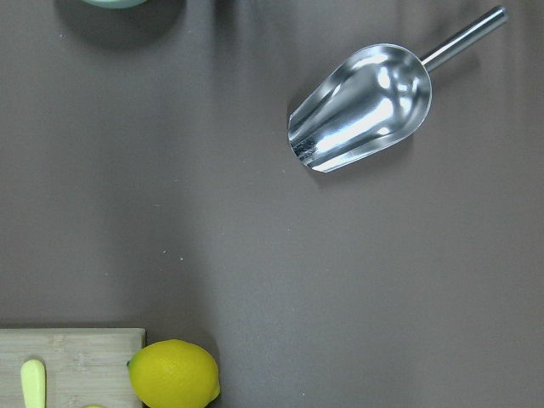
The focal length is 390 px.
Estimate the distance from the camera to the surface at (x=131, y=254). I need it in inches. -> 16.3 inches
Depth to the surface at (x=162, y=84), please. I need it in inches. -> 16.2 inches
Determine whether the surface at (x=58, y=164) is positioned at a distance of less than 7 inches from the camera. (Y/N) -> N
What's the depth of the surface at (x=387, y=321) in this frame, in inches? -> 16.9 inches
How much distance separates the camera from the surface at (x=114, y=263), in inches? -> 16.3 inches
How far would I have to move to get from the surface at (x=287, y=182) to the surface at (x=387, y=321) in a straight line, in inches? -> 7.4 inches
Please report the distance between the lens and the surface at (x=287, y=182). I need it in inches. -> 16.6 inches
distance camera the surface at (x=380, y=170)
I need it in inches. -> 16.7 inches
